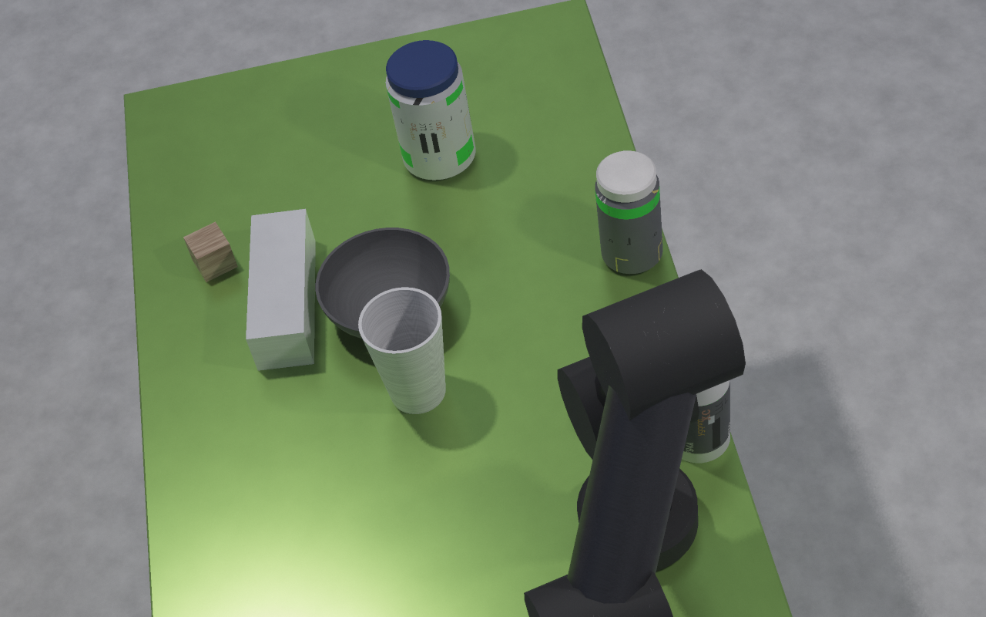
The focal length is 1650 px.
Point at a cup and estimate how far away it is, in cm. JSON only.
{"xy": [404, 330], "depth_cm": 155.2}
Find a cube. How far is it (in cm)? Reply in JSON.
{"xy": [210, 251], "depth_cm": 167.3}
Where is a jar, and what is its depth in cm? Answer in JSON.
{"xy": [628, 212], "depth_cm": 156.0}
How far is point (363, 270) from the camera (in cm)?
166.4
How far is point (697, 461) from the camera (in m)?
1.490
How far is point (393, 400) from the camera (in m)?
1.560
